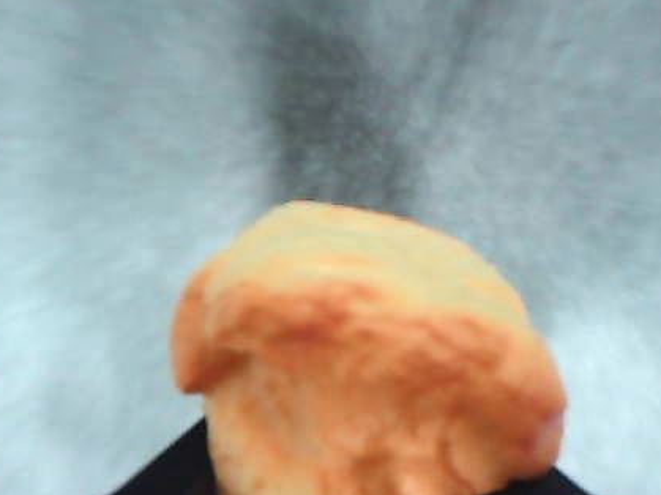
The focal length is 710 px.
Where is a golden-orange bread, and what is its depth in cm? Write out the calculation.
Pixel: (363, 396)
Edge pixels: (204, 408), (565, 408)
Size in the image = 565 - 204 = 361 px
Actual size: about 4.3 cm
Depth = focal length * actual size / size in the image = 710 * 4.3 / 361 = 8.5 cm
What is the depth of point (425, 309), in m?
0.081
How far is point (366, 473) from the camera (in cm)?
7.8
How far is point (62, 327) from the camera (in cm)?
14.4
